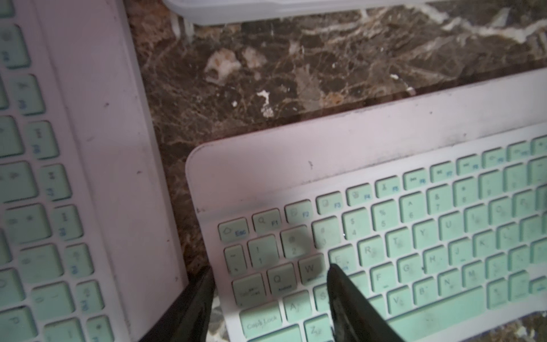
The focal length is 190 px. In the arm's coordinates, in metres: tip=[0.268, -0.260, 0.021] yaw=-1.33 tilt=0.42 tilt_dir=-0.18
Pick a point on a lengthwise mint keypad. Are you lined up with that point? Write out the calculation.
Lengthwise mint keypad: pixel (434, 235)
Where the gripper would land: (268, 272)
Offset right in the picture ≈ 0.095 m
Offset up in the picture ≈ 0.013 m
Picture right, in the arm's axes = (cos(yaw), sin(yaw)) = (cos(-1.33), sin(-1.33)) = (0.238, -0.971)
Picture up, in the arm's axes = (-sin(yaw), cos(yaw)) = (0.971, 0.238)
Move = offset right * picture right + offset up * picture up = 0.095 * (0.238, -0.971) + 0.013 * (0.971, 0.238) = (0.035, -0.089) m
Goal = tip + move = (0.268, -0.260) + (0.035, -0.089) = (0.303, -0.349) m
Distance to move = sqrt(0.035^2 + (-0.089)^2) = 0.096 m
Lined up (within 0.02 m)? 0.096 >= 0.02, so no
